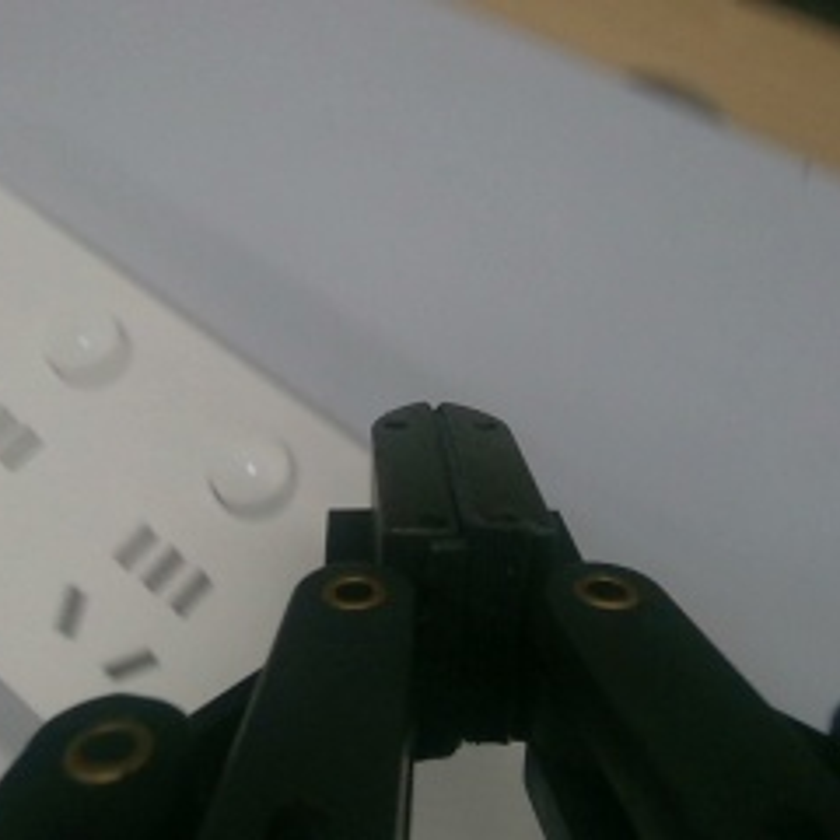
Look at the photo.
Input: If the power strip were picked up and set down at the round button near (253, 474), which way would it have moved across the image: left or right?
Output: right
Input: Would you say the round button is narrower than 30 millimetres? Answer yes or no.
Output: yes
